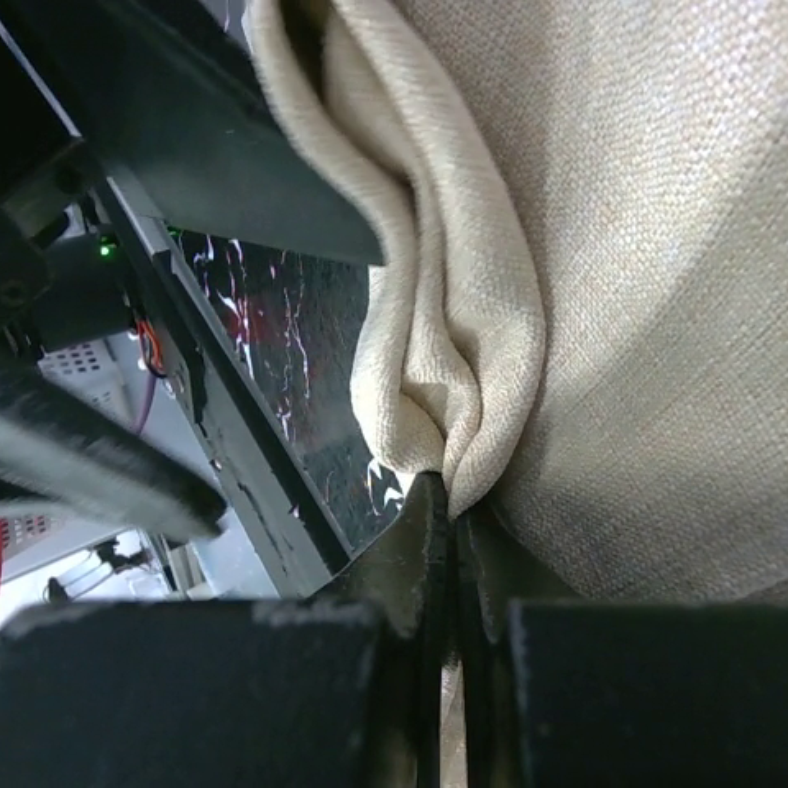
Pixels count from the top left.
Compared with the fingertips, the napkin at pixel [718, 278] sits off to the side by 0.03 metres to the right.
